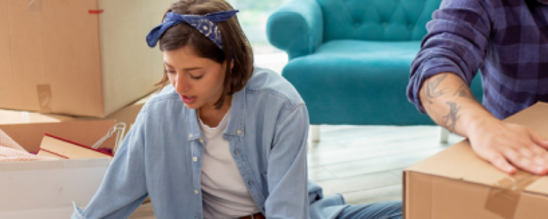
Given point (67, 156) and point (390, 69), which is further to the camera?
point (390, 69)

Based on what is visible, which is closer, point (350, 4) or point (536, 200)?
point (536, 200)

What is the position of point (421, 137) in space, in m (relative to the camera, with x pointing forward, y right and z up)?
(2.58, 0.55, -0.11)

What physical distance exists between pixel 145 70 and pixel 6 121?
40cm

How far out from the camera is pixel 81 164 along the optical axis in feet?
4.79

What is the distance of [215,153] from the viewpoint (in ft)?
4.43

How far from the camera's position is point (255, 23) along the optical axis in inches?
116

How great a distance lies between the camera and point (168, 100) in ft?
4.38

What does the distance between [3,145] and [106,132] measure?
0.79 feet

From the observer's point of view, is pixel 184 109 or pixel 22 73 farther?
pixel 22 73

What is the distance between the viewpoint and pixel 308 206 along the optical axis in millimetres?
1371

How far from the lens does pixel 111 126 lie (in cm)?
172

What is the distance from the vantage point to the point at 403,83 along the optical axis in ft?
6.40

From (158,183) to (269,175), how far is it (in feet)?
0.70

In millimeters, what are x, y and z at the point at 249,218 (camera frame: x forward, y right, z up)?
(1386, -48, -217)

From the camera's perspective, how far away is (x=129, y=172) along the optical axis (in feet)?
4.35

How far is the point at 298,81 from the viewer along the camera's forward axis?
6.58ft

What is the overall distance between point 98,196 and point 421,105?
0.66m

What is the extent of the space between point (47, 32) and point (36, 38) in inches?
1.3

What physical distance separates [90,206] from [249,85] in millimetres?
378

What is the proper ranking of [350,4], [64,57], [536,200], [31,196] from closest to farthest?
1. [536,200]
2. [31,196]
3. [64,57]
4. [350,4]

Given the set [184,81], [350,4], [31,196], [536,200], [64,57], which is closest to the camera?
[536,200]

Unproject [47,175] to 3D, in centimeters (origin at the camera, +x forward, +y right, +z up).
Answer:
(146, -47, -14)
